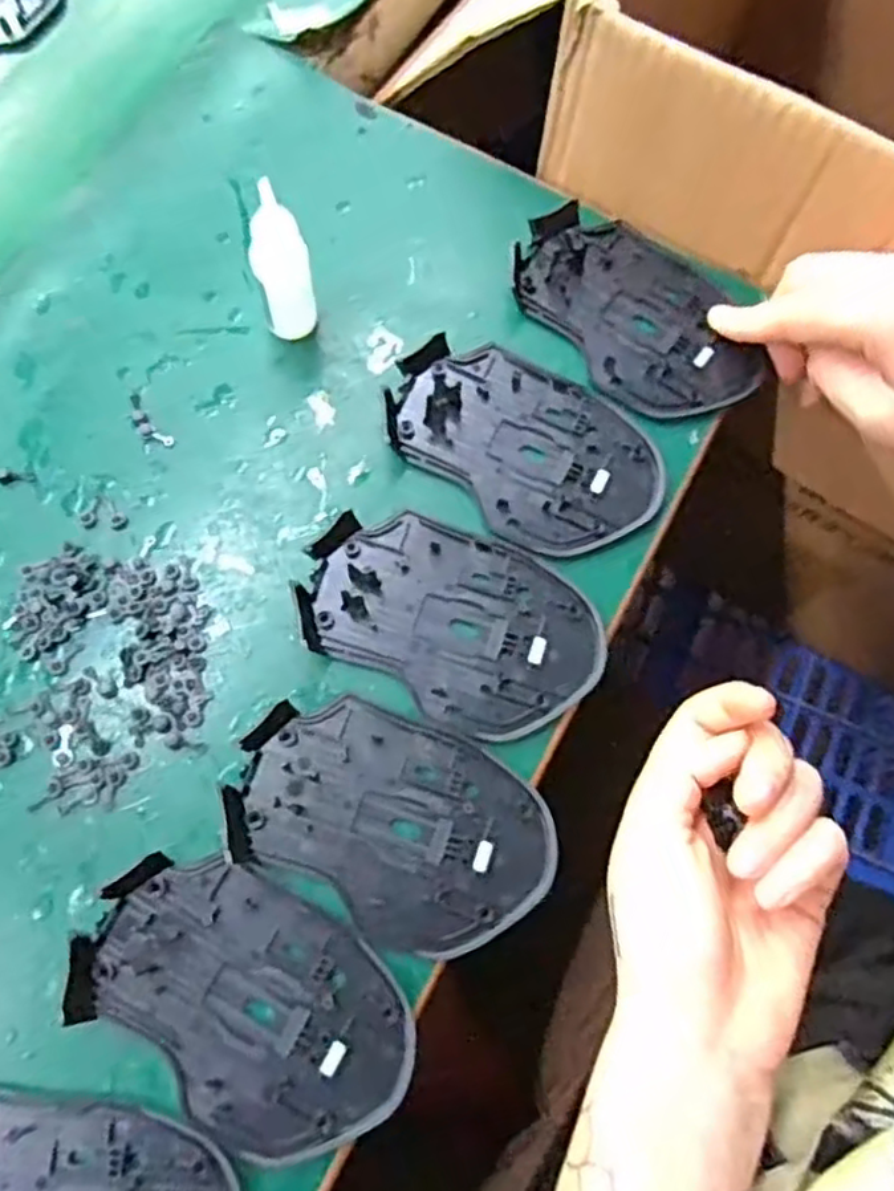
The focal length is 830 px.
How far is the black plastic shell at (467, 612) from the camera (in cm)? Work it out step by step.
Endpoints: (317, 539), (587, 695)
Real span ≈ 12.0 cm
Apparent span = sqrt((587 - 317)^2 + (695 - 539)^2) = 312 px
Depth = focal length * real span / apparent span = 830 * 12.0 / 312 = 31.9 cm
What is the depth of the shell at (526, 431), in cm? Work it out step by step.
Endpoints: (385, 390), (655, 516)
Real span ≈ 12.3 cm
Apparent span = sqrt((655 - 385)^2 + (516 - 390)^2) = 298 px
Depth = focal length * real span / apparent span = 830 * 12.3 / 298 = 34.3 cm
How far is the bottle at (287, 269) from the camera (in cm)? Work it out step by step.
Endpoints: (258, 180), (310, 335)
Real span ≈ 6.4 cm
Apparent span = sqrt((310 - 258)^2 + (335 - 180)^2) = 163 px
Depth = focal length * real span / apparent span = 830 * 6.4 / 163 = 32.6 cm
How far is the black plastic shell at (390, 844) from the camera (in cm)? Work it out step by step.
Endpoints: (244, 737), (531, 911)
Real span ≈ 11.9 cm
Apparent span = sqrt((531 - 244)^2 + (911 - 737)^2) = 336 px
Depth = focal length * real span / apparent span = 830 * 11.9 / 336 = 29.4 cm
